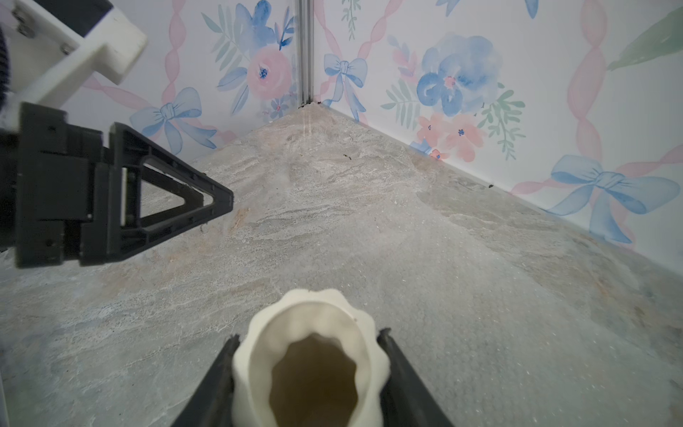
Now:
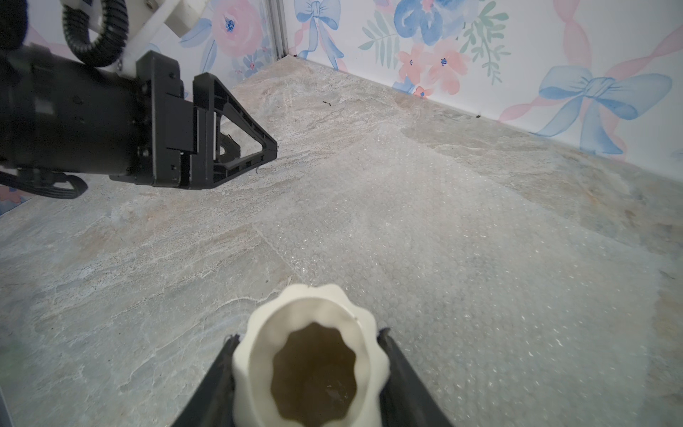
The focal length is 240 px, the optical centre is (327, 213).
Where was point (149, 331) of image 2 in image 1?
[162, 386]
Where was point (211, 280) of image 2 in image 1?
[226, 336]
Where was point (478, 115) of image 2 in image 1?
[491, 185]
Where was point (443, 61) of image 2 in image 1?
[460, 131]
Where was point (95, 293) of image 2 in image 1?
[112, 337]
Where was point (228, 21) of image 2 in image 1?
[262, 70]
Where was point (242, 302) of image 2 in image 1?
hidden
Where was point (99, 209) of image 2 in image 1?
hidden
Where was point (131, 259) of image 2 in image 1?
[150, 303]
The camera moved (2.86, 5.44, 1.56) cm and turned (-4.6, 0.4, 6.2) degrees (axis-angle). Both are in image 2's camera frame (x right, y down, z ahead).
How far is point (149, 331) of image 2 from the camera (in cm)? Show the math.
Match in image 1: (162, 386)
Lens distortion: small, but non-square pixels can throw off triangulation
Estimated depth: about 25.9 cm
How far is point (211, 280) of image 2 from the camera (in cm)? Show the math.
Match in image 1: (226, 336)
Lens distortion: small, but non-square pixels can throw off triangulation
Estimated depth: about 29.2 cm
